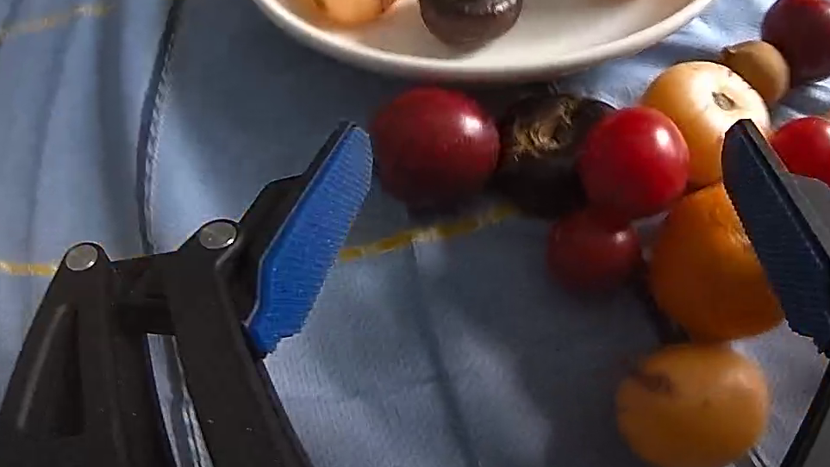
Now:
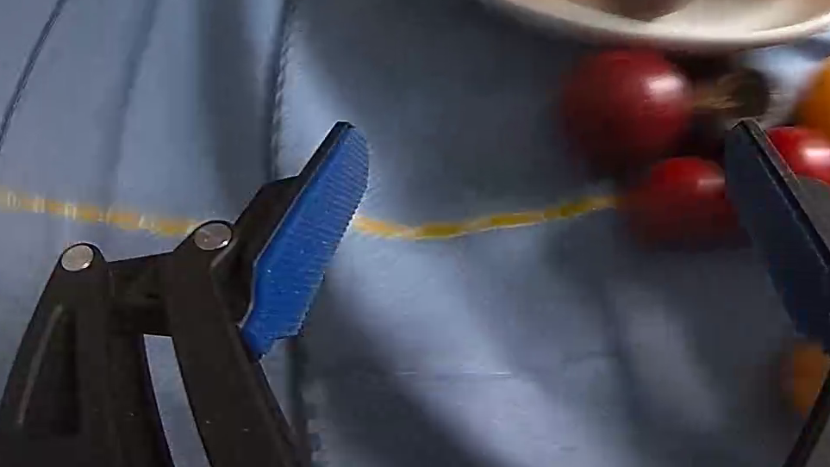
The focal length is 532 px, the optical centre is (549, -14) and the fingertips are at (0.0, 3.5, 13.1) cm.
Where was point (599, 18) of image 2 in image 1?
[416, 55]
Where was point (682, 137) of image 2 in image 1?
[485, 171]
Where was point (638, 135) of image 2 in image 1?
[442, 173]
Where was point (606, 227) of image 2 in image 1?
[425, 260]
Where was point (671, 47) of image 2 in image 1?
[491, 77]
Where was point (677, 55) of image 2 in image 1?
[493, 86]
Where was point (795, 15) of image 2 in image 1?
[637, 25]
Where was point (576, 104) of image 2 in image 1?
[383, 147]
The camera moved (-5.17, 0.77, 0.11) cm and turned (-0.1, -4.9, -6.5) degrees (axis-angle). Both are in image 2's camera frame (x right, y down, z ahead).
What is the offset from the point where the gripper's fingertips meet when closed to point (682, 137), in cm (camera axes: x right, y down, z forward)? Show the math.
Same point in image 1: (485, 171)
Lens distortion: small
With the camera's turn undone = (485, 171) rotated by (0.1, 4.9, 6.5) degrees = (510, 163)
Disparity in x = 510 - 682 = -172 px
Pixels from centre = 510 - 549 = -39 px
Depth = (focal length × move right - pixels from centre × move ahead) / disparity = (532 × (-5.17) - (-39) × 0.11) / (-172) = (-2750.44 - (-4.29)) / (-172) = -2746.15 / (-172) = 16.0 cm
Right of the camera ≈ 4.2 cm
Down from the camera ≈ 4.8 cm
Offset = (right, down, depth) - fingertips = (4.2, 4.8, 16.0) - (0.0, 3.5, 13.1) = (4.2, 1.3, 2.9) cm
Would closing now pinch that exact spot? no
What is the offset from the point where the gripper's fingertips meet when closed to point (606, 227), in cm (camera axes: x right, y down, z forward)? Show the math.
Same point in image 1: (425, 260)
Lens distortion: too large to triangulate
Depth by eye ≈ 14.8 cm
Right of the camera ≈ 1.7 cm
Down from the camera ≈ 7.3 cm
Offset = (right, down, depth) - fingertips = (1.7, 7.3, 14.8) - (0.0, 3.5, 13.1) = (1.7, 3.8, 1.7) cm
Would closing now pinch that exact spot? no
